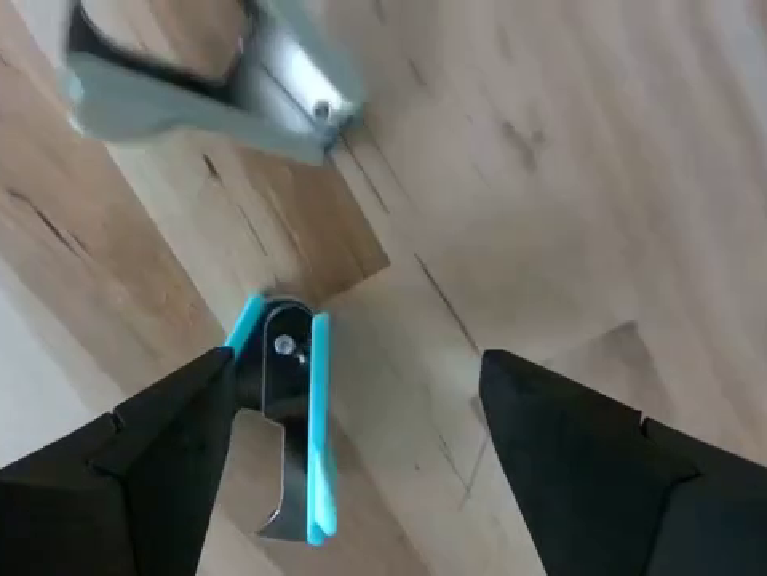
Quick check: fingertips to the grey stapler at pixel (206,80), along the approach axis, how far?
0.4 in.
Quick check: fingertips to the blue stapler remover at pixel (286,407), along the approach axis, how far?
0.4 in.
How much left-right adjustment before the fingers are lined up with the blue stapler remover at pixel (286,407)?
Left: 0.7 in.
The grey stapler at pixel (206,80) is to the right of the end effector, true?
No.
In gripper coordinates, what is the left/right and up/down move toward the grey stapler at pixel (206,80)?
Left: 1.2 in, up: 2.4 in.
